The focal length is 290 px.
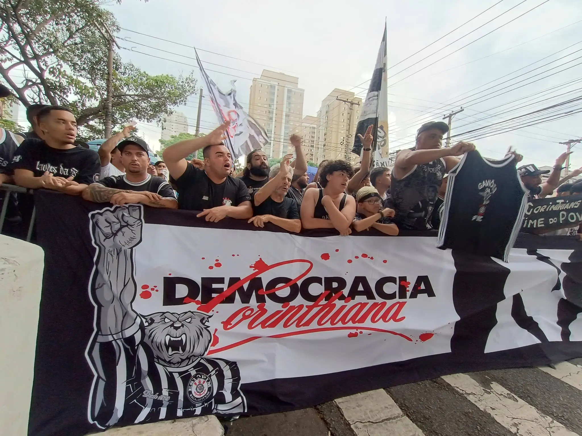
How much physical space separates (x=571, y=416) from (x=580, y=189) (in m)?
2.99

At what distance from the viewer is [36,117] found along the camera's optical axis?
2402mm

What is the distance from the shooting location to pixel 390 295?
2619 mm

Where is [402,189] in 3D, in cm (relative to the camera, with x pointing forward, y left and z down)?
(286, -109, -28)

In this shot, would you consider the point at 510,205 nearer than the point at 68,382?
No

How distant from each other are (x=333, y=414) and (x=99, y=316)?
1772mm

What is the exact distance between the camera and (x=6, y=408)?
2.77 ft

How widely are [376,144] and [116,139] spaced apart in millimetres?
3726

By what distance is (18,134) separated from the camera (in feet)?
11.6

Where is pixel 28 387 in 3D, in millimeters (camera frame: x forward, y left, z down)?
(966, 867, 561)

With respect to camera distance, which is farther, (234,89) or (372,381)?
(234,89)

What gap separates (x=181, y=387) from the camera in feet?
6.59

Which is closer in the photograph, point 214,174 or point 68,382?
point 68,382

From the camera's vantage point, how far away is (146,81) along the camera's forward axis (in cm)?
1402

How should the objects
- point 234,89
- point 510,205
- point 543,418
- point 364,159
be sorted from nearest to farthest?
1. point 543,418
2. point 510,205
3. point 364,159
4. point 234,89

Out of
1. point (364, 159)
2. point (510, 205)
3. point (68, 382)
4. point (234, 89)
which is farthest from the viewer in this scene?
point (234, 89)

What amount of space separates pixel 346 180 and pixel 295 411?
1865mm

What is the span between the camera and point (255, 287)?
2254mm

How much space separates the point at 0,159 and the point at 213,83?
10.2ft

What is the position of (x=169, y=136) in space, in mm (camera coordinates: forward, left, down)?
(52062, 21641, -14469)

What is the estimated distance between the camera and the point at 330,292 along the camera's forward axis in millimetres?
2449

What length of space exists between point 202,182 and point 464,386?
2.89 meters

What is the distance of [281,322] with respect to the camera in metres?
2.30
